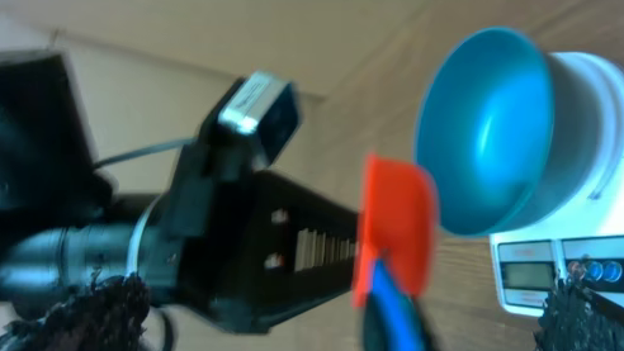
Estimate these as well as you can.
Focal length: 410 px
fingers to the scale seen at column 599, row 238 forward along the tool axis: 17 centimetres
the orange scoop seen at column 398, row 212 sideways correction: Right 2 centimetres
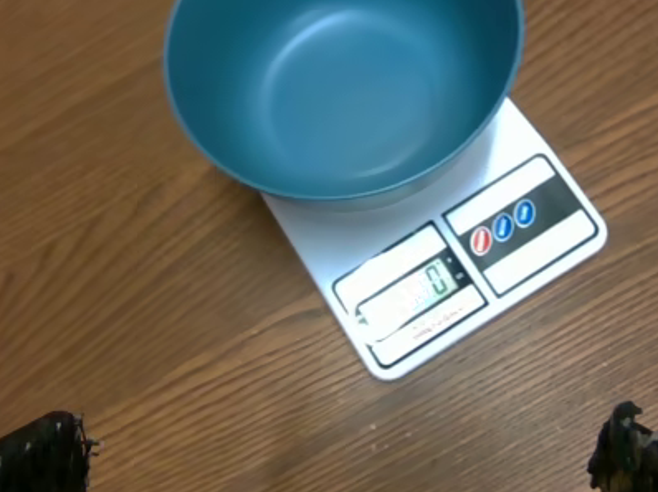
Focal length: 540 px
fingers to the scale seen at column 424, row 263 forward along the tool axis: 19 centimetres
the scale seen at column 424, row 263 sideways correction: Right 4 centimetres
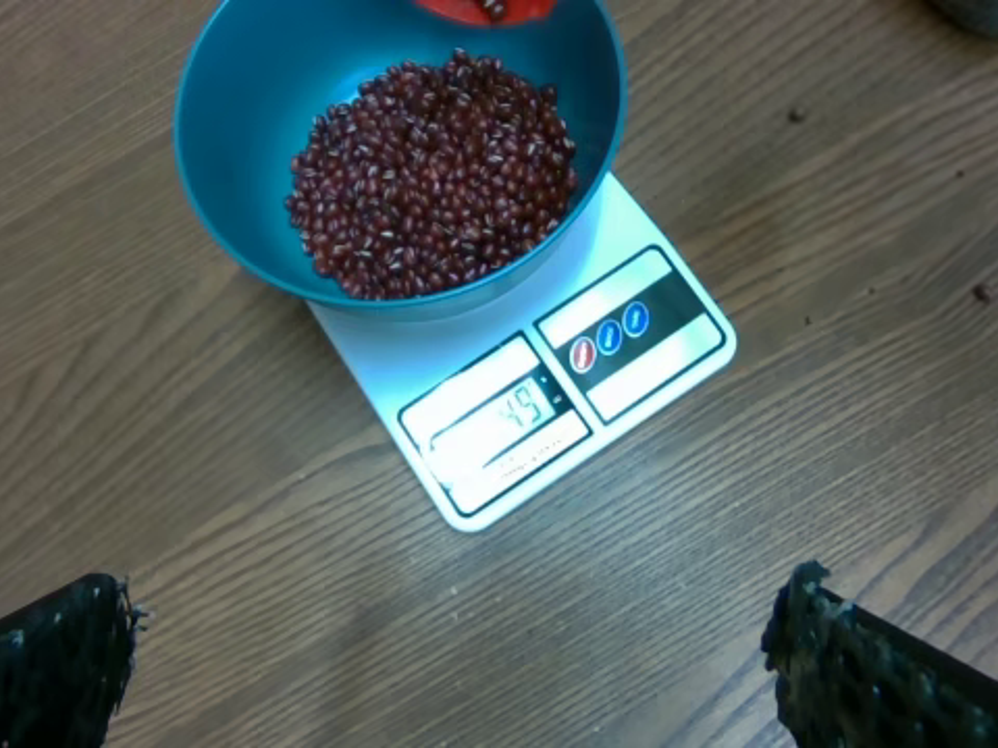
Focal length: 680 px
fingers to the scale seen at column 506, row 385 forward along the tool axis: 20 centimetres
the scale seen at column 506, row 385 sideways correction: Right 2 centimetres
